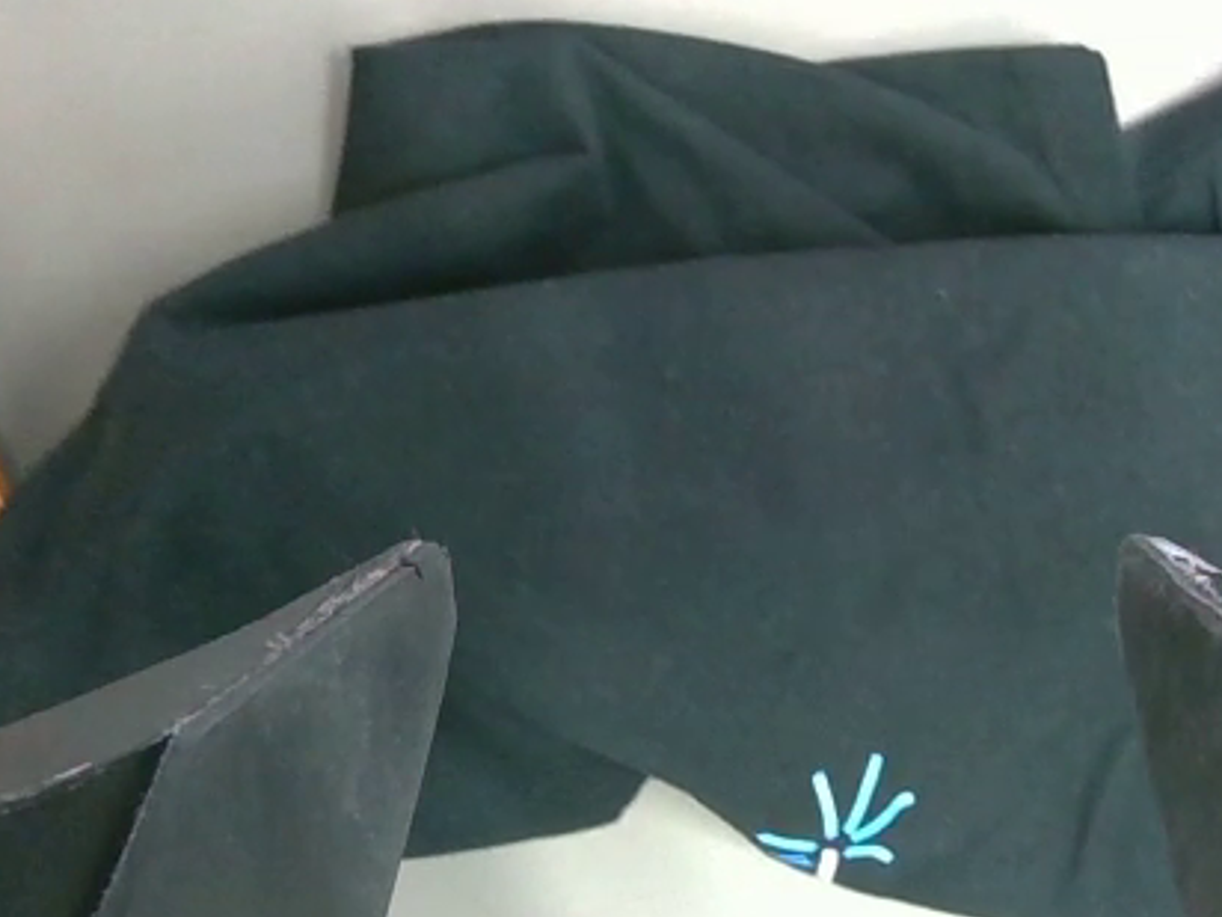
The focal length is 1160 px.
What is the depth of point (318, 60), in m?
0.272
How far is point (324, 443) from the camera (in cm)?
21.4
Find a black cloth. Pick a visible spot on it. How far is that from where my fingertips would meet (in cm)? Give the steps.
Where the fingertips would meet: at (779, 570), depth ≈ 14.9 cm
Black cloth: at (787, 381), depth ≈ 24.9 cm
Forward = object depth - fingertip depth = 24.9 - 14.9 = 10.0 cm
Right of the fingertips ≈ 0.2 cm
Down from the fingertips ≈ -2.7 cm
Total distance = √(forward² + right² + down²) = √(10.0² + 0.2² + (-2.7)²) = 10.4 cm
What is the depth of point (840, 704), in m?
0.274
